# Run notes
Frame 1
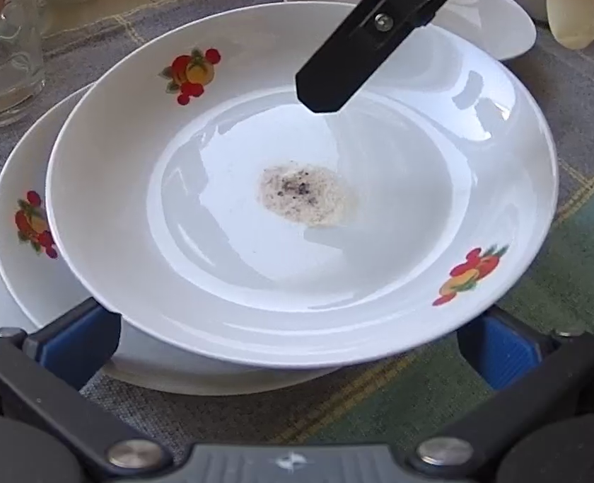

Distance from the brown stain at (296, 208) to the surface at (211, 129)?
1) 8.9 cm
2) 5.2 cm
2
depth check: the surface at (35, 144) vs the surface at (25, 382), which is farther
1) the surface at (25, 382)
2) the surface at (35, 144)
2
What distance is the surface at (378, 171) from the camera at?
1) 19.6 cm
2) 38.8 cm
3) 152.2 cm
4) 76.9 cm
1
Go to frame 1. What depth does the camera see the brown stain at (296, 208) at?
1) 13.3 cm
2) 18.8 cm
2
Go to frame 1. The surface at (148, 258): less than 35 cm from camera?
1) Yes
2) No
1
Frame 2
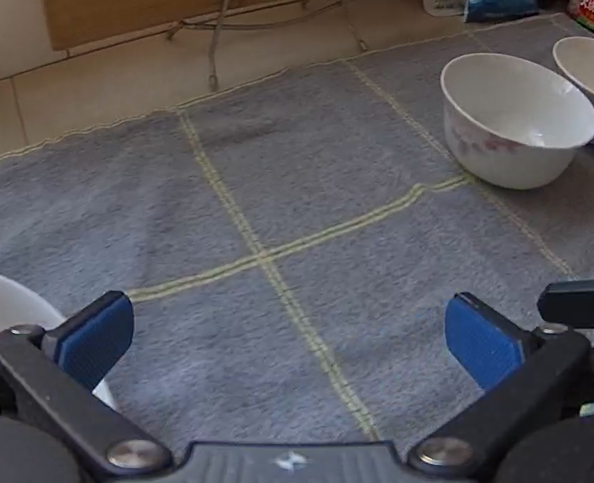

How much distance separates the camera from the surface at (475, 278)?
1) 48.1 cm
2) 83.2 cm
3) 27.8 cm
3
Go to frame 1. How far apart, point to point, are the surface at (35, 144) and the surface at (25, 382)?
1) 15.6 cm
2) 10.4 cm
1
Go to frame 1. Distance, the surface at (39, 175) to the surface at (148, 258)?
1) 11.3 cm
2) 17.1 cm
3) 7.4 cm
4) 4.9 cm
3
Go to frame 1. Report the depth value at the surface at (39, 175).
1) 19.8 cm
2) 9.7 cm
1
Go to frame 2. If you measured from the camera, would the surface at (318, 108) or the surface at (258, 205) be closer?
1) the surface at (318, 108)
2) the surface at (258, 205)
2
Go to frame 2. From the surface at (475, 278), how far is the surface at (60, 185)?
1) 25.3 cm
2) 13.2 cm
1
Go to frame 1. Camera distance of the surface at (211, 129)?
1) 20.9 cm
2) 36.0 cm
1
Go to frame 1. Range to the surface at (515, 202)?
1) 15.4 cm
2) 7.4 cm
1
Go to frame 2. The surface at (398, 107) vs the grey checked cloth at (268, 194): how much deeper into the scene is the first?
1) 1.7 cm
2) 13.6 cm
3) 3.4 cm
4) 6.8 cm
4
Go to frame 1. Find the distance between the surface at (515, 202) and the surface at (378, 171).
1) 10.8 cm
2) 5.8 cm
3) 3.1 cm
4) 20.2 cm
2
